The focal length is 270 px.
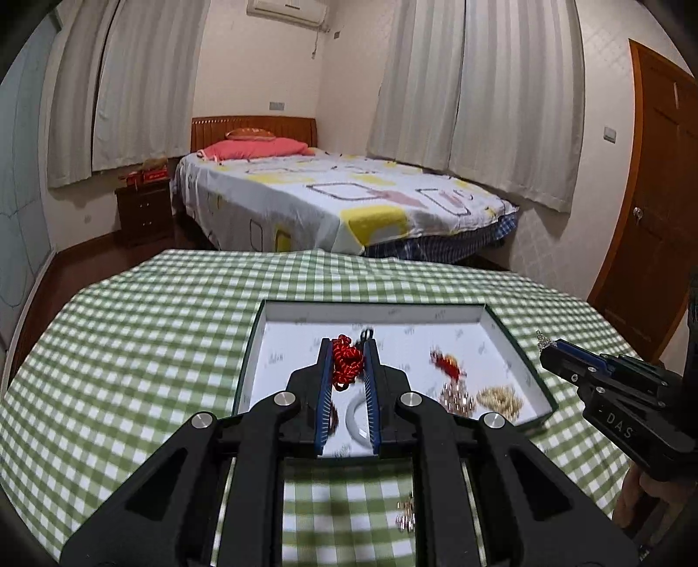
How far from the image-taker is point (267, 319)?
34.9cm

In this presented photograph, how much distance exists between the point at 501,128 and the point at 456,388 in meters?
1.694

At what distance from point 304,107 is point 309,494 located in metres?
3.114

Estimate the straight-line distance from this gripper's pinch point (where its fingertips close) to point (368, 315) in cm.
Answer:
23.7

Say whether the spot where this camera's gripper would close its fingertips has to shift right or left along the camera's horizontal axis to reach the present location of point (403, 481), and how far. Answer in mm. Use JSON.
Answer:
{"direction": "right", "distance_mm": 47}

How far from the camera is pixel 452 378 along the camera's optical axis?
28.8cm

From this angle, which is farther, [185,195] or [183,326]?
[185,195]

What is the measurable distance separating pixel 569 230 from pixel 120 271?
2869 mm

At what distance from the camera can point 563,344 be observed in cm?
15.3

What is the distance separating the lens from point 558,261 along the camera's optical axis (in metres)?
1.345

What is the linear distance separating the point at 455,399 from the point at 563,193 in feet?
5.225

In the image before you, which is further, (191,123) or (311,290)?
(191,123)

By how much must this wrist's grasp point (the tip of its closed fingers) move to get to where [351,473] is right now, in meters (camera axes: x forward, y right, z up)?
(0.056, 0.002, -0.129)

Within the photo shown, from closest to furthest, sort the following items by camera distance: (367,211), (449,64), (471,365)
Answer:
(471,365) < (367,211) < (449,64)

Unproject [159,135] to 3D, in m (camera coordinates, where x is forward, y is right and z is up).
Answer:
(1.544, -1.555, 1.190)

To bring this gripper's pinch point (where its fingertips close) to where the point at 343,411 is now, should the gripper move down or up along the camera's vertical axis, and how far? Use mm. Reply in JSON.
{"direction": "down", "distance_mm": 94}

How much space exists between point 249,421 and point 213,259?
550 mm

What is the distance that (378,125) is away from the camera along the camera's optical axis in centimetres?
195.3

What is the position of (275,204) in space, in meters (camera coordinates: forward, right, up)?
(0.748, -0.216, 0.225)

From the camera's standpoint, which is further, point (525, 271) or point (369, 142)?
point (369, 142)

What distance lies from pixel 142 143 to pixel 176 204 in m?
0.668

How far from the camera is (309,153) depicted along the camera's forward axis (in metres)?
2.132

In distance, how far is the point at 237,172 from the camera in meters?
1.126

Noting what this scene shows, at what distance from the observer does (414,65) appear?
58.40 inches

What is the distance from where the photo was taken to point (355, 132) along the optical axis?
229.3 centimetres

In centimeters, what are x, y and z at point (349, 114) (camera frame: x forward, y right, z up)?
(226.2, 0.3, 162.0)

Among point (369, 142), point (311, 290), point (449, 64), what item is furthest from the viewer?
point (369, 142)
